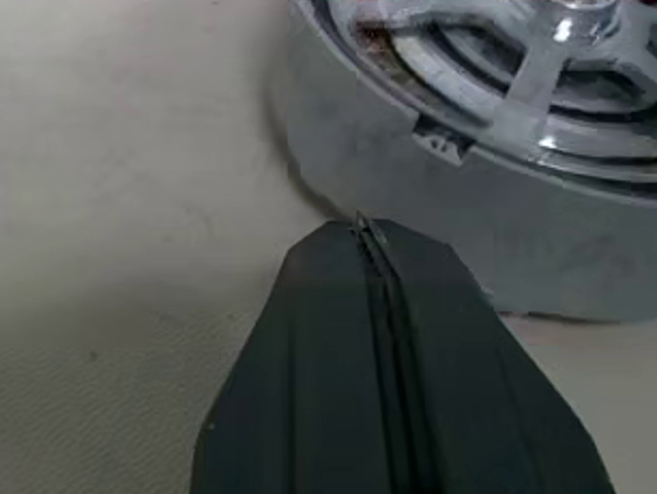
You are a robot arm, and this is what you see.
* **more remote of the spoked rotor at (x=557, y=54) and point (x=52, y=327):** the spoked rotor at (x=557, y=54)
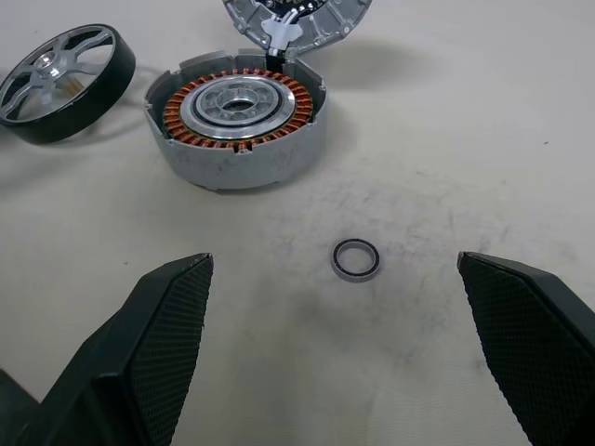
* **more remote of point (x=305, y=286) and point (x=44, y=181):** point (x=44, y=181)
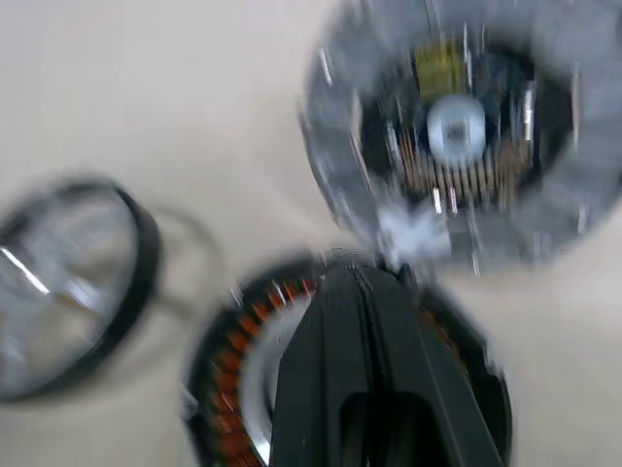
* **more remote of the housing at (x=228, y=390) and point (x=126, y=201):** point (x=126, y=201)
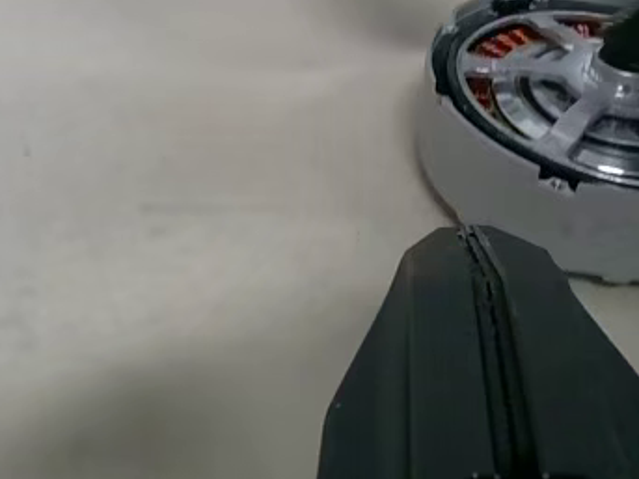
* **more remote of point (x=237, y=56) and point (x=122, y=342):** point (x=237, y=56)
